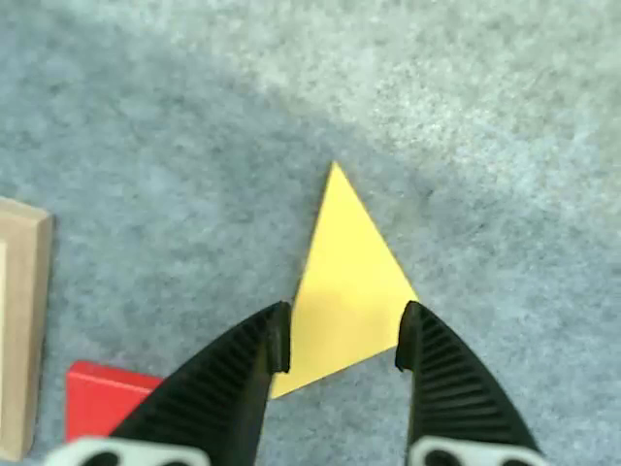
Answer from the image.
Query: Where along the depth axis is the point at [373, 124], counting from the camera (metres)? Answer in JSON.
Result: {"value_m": 0.131}
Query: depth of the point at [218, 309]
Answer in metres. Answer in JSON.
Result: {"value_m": 0.160}
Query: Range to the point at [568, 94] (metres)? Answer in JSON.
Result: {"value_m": 0.127}
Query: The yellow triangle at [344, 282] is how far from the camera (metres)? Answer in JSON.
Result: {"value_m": 0.150}
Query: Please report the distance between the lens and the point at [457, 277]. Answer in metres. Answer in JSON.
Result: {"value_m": 0.152}
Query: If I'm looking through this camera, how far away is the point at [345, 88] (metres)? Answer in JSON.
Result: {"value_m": 0.127}
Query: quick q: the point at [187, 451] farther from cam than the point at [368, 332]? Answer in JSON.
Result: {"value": false}
